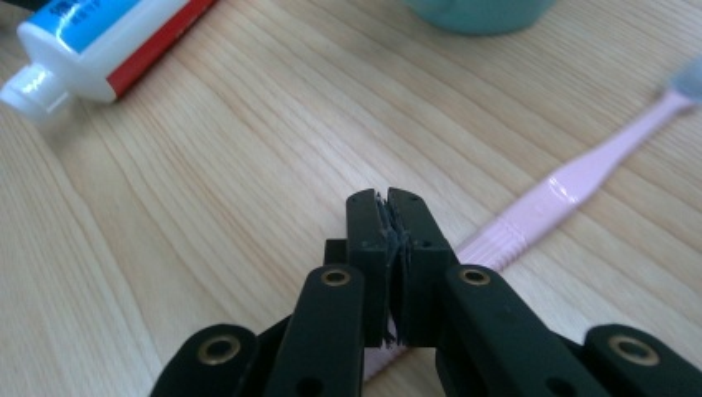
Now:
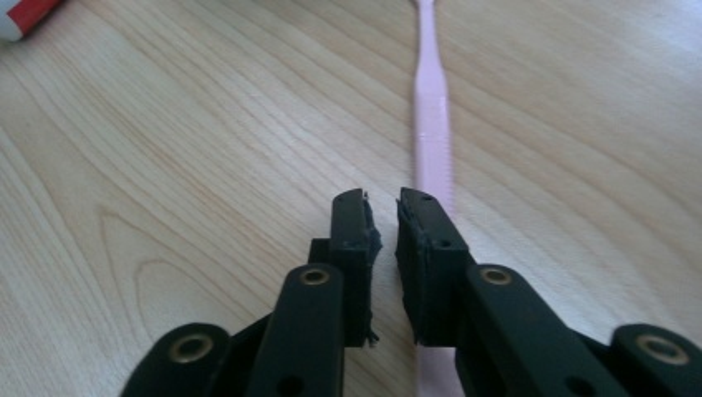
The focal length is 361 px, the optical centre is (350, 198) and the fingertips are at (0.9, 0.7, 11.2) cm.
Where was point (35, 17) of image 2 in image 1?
[131, 78]
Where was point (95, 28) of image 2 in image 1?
[192, 91]
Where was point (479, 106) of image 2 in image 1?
out of view
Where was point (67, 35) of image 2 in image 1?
[161, 98]
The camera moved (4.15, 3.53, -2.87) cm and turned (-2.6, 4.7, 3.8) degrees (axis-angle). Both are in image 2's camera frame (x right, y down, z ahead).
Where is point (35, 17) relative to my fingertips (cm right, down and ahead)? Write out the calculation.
In image 1: (131, 78)
Lens distortion: small
Corrected for the turn = (131, 78) rotated by (2.6, -4.7, -3.8) degrees = (75, 69)
Disparity in y = 69 - 17 = 52 px
Pixels from centre = 69 - 198 = -129 px
Depth = (focal length × move down - pixels from centre × move ahead) / disparity = (361 × 3.53 - (-129) × (-2.87)) / 52 = (1274.33 - 370.23) / 52 = 904.1 / 52 = 17.4 cm
Right of the camera = (x - centre x) × depth / focal length = (35 - 350) × 17.4 / 361 = -15.2 cm
Down from the camera = (y - centre y) × depth / focal length = (17 - 198) × 17.4 / 361 = -8.7 cm
Offset = (right, down, depth) - fingertips = (-15.2, -8.7, 17.4) - (0.9, 0.7, 11.2) = (-16.1, -9.4, 6.2) cm
Between the fingers? no
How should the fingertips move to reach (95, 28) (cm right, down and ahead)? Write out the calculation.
In image 1: (192, 91)
Lens distortion: small
Corrected for the turn = (192, 91) rotated by (2.6, -4.7, -3.8) degrees = (145, 80)
Disparity in y = 80 - 28 = 52 px
Pixels from centre = 80 - 198 = -118 px
Depth = (focal length × move down - pixels from centre × move ahead) / disparity = (361 × 3.53 - (-118) × (-2.87)) / 52 = (1274.33 - 338.66) / 52 = 935.67 / 52 = 18.0 cm
Right of the camera ≈ -12.9 cm
Down from the camera ≈ -8.5 cm
Offset = (right, down, depth) - fingertips = (-12.9, -8.5, 18.0) - (0.9, 0.7, 11.2) = (-13.8, -9.2, 6.8) cm
Between the fingers? no
